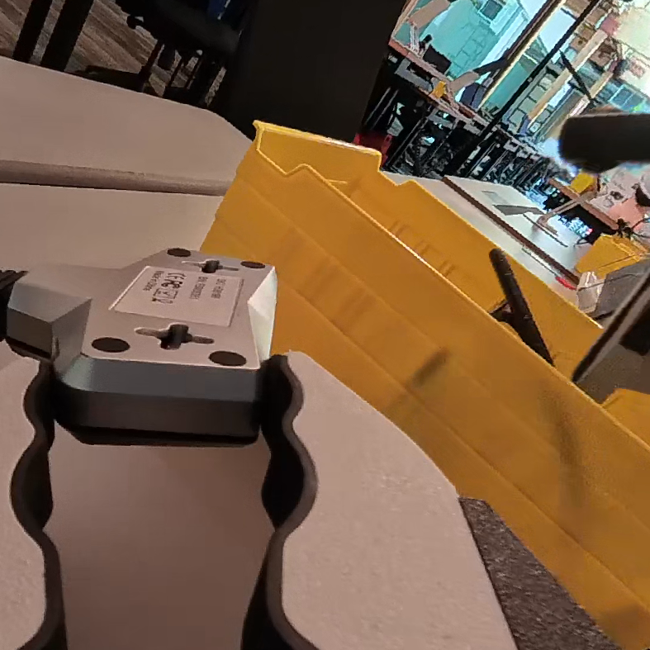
Prompt: Any idea how far the point at (527, 482) is from the point at (263, 334) (inches)? Leave out the unit.
Response: 8.6

Prompt: What margin of depth does the point at (210, 86) have over the point at (391, 443) (inches)? Leave out the unit.
Response: 127.4

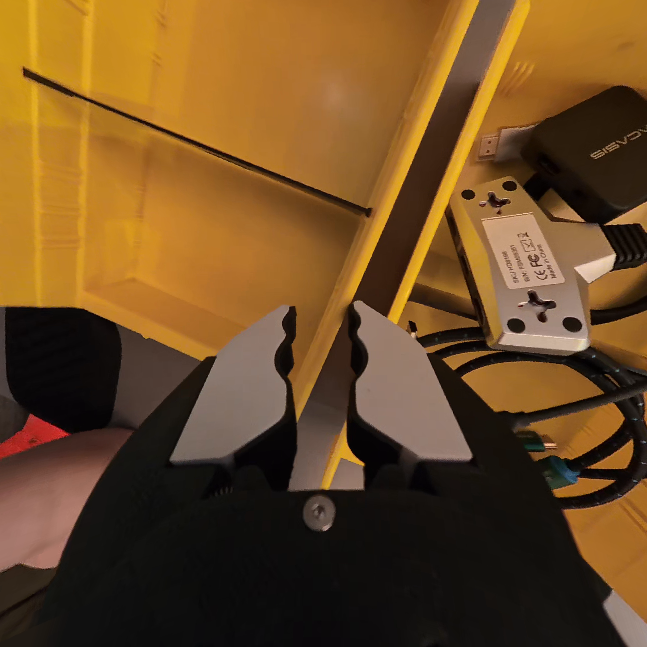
Prompt: Any idea how far the point at (121, 287) is from the point at (125, 8) (inches)? Leave out the unit.
Response: 7.6

Prompt: What margin of depth does the point at (121, 287) have over the point at (642, 281) (inches)? Leave out the unit.
Response: 2.2

